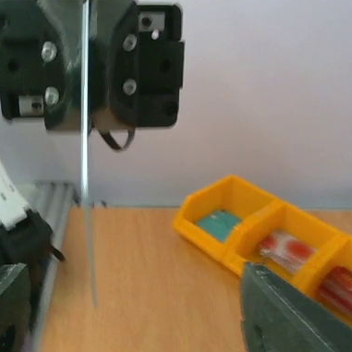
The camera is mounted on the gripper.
How much is the distance from the teal card @ (216, 224) to the tray @ (246, 188), in millimetres?
98 millimetres
How much is the distance from the spot at pixel (191, 244) to the spot at pixel (244, 166), in millimetres?
246 millimetres
How much is the distance from the spot at pixel (285, 110) to the spot at pixel (195, 319), in millimetres?
465 millimetres
How much is the distance from the spot at pixel (23, 172) to the spot at pixel (175, 228), in millimetres?
378 millimetres
From the viewpoint of this shot, is the spot at pixel (69, 230) under 1000 millimetres away?
yes
depth of the teal card @ (216, 224)
Report lengths in millimetres.
744 millimetres
